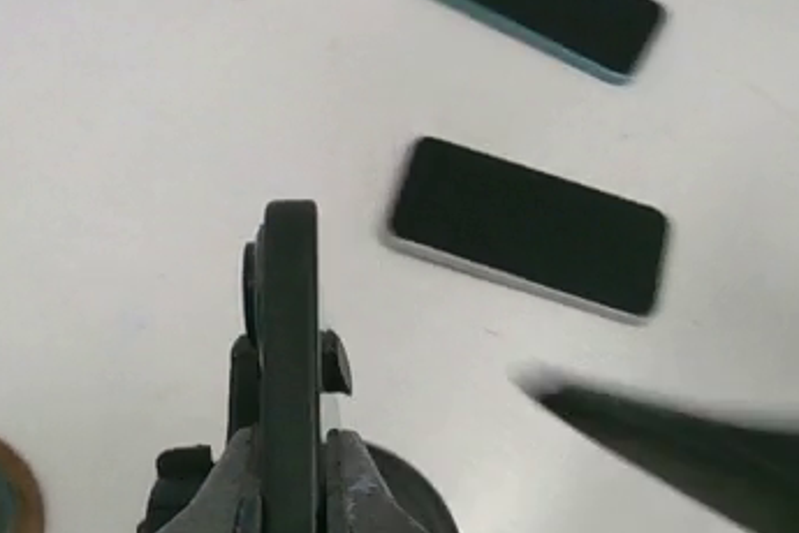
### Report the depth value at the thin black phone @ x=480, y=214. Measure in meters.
Estimated at 0.464 m.

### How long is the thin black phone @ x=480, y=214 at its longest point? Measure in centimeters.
Roughly 13.8 cm.

